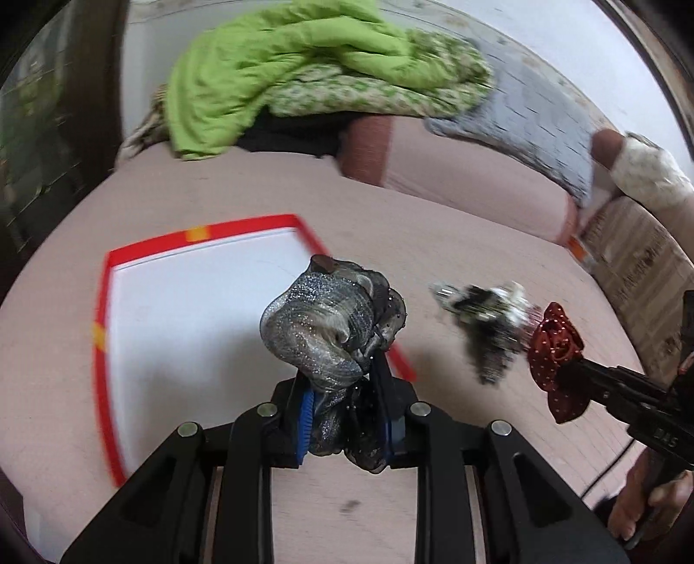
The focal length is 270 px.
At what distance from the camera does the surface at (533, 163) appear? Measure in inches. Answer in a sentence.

The camera sees the surface at (533, 163) at a depth of 21.9 in.

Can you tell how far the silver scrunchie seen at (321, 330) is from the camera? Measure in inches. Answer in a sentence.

The silver scrunchie seen at (321, 330) is at a depth of 3.8 in.

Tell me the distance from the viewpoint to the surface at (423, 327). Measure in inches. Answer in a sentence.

Measured from the camera, the surface at (423, 327) is 12.0 in away.

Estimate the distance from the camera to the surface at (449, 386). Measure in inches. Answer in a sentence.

The surface at (449, 386) is at a depth of 10.1 in.

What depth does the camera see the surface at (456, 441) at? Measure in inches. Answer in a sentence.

The camera sees the surface at (456, 441) at a depth of 2.5 in.

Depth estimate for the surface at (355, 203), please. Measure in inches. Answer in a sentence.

The surface at (355, 203) appears at a camera distance of 18.7 in.

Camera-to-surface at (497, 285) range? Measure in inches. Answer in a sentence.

Measured from the camera, the surface at (497, 285) is 16.0 in away.

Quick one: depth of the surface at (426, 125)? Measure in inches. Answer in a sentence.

The surface at (426, 125) is at a depth of 20.6 in.

